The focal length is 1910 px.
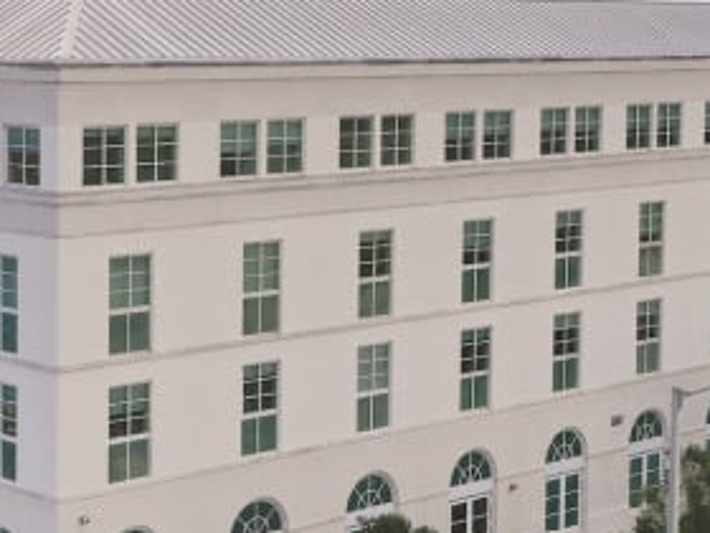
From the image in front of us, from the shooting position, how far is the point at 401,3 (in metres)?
49.0

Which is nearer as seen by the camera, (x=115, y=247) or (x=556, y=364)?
(x=115, y=247)

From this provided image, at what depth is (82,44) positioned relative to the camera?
3782 centimetres

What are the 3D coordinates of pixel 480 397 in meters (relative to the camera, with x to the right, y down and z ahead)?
(2.91, 3.09, 46.07)

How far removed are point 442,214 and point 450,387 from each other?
159 inches

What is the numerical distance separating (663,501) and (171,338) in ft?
36.8

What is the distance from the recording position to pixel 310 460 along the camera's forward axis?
41.7 meters

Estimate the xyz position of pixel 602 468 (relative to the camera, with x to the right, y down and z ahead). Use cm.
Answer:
(617, 512, 4990)

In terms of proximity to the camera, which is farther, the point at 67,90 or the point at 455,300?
the point at 455,300

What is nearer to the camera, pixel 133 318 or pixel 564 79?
pixel 133 318

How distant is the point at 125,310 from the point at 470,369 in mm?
10867

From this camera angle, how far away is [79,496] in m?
36.8

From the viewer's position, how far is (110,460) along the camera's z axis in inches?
1476

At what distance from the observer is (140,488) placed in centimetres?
3801

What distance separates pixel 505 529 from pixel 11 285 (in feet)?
50.8

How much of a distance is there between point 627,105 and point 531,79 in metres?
4.07

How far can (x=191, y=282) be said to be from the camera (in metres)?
38.6

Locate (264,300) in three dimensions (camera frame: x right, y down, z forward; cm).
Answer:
(-188, 72, 4040)

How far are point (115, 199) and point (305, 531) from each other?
9.25m

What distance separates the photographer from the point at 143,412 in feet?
125

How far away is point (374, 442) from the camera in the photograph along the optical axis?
43.2 metres
